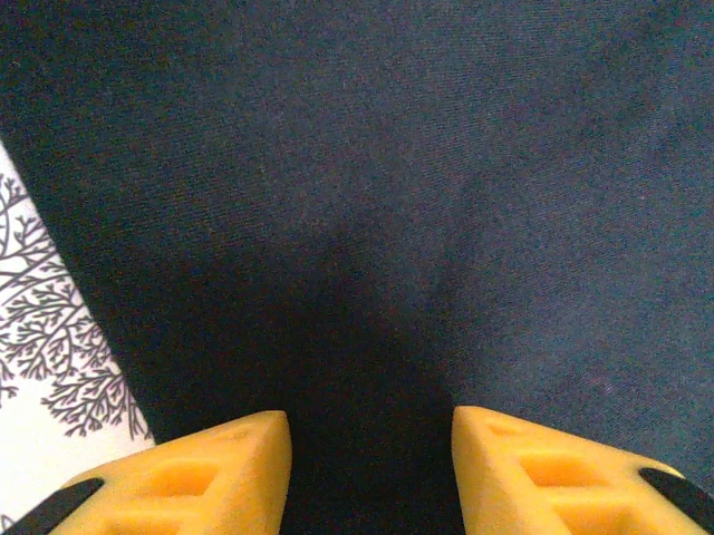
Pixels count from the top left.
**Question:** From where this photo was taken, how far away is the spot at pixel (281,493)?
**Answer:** 9 cm.

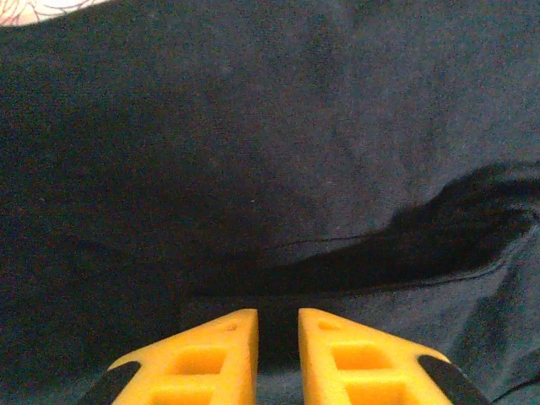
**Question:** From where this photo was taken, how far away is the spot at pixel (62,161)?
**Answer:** 9 cm.

